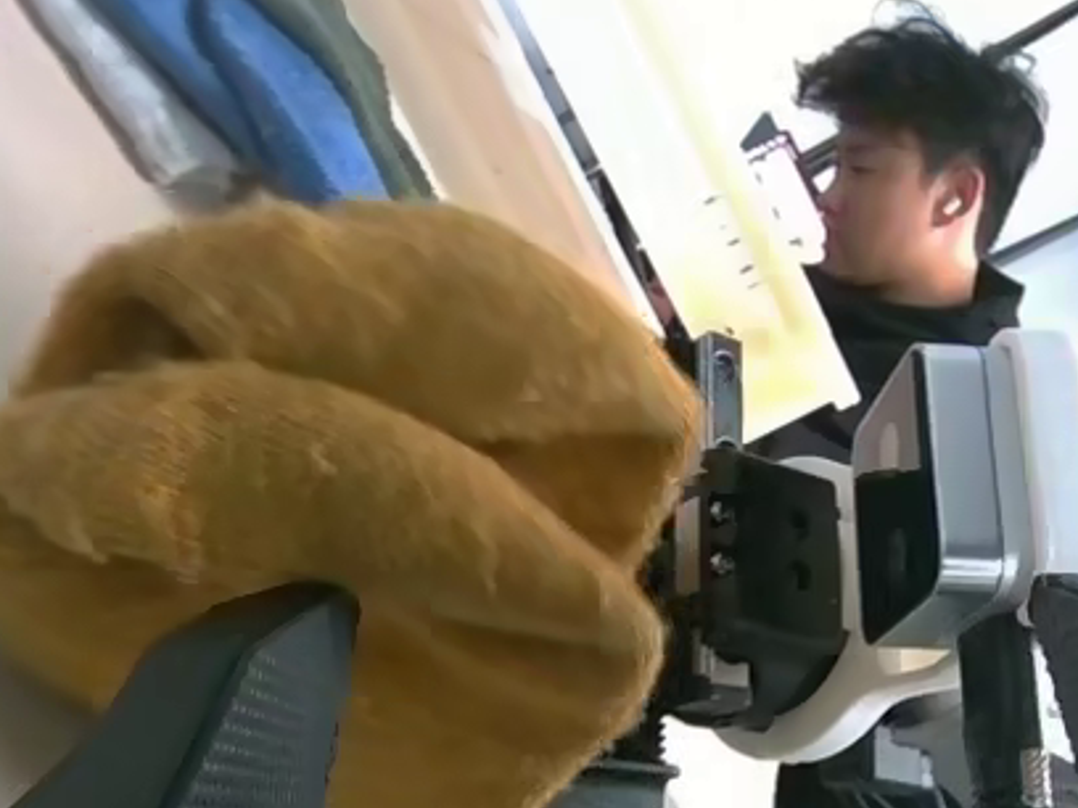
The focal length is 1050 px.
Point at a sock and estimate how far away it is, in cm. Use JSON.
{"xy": [323, 450], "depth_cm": 9.9}
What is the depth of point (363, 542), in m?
0.100
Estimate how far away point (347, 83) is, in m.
0.292
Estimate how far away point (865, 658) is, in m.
0.199
